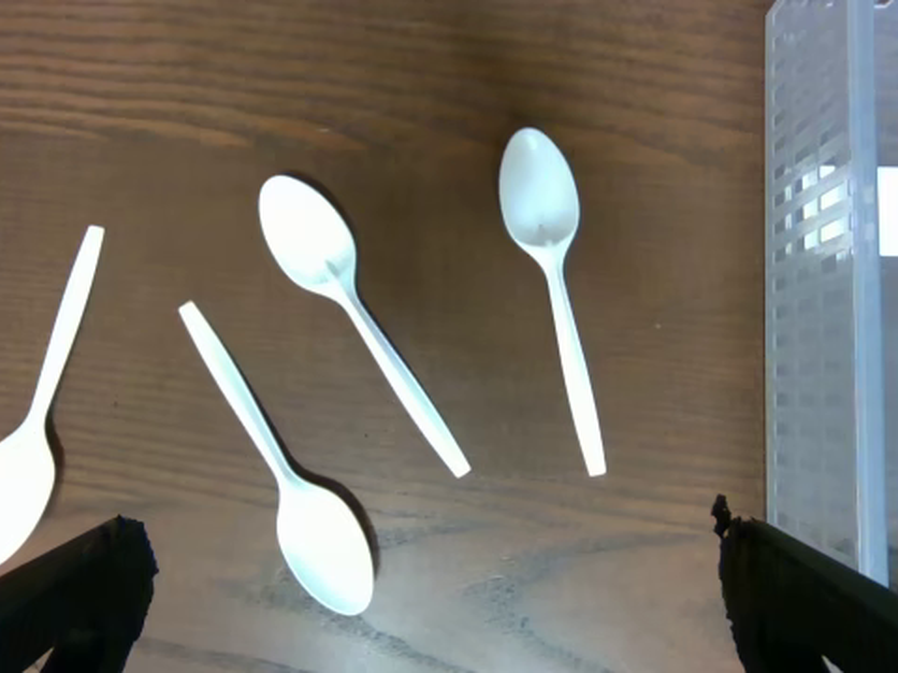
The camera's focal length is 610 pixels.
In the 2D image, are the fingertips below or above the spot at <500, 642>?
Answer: above
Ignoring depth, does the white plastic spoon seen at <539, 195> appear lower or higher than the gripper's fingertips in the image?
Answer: higher
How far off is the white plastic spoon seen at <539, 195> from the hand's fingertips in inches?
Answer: 9.1
